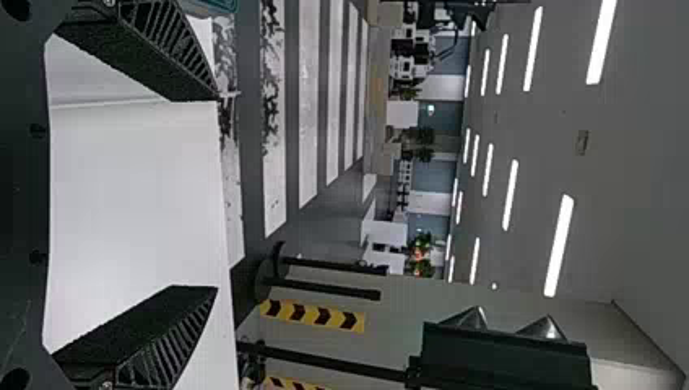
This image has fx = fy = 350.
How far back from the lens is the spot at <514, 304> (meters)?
2.75 m

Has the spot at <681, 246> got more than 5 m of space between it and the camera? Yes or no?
no

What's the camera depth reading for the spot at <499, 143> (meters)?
7.51 m

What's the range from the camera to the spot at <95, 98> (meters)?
0.36 m

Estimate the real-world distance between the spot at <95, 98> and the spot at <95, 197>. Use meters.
0.11 m

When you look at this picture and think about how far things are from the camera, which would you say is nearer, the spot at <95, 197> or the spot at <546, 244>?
the spot at <95, 197>

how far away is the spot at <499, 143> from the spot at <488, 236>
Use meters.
2.02 m

